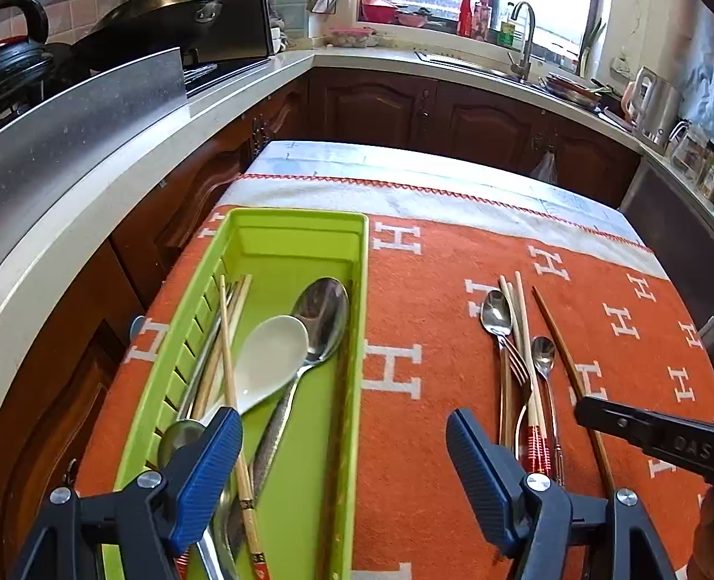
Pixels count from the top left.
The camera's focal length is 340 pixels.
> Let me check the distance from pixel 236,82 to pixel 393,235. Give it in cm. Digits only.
40.9
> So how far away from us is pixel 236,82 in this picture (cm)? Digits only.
47.0
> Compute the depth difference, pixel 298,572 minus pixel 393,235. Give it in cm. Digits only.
-20.4
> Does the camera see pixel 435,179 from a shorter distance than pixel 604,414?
no
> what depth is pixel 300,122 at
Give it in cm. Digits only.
84.9
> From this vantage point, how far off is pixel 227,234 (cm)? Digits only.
26.4
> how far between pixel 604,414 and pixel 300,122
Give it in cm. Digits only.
93.3
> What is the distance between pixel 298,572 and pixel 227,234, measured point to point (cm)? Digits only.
25.0
